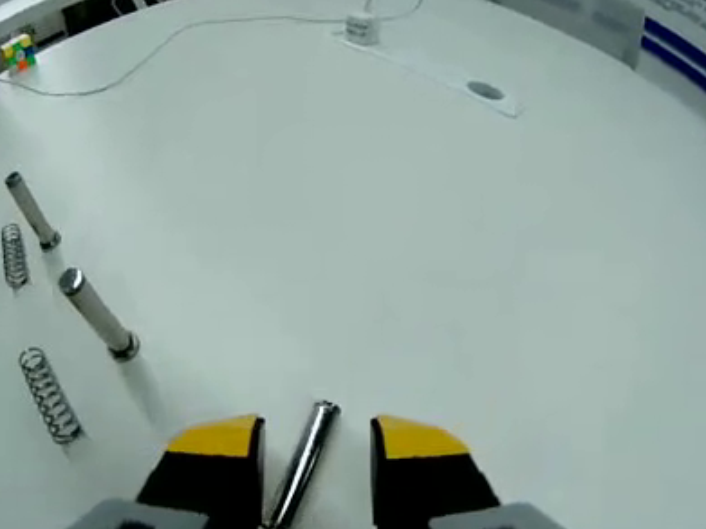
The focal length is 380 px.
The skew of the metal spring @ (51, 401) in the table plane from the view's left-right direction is 40 deg.
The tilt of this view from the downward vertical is 38 deg.
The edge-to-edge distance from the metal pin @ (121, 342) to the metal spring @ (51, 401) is 0.035 m.
